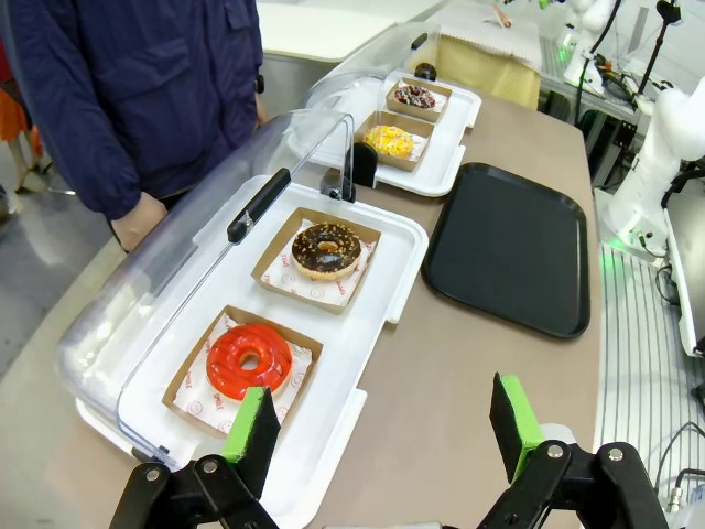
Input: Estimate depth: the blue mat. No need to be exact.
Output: This image doesn't seem to have a blue mat in it.
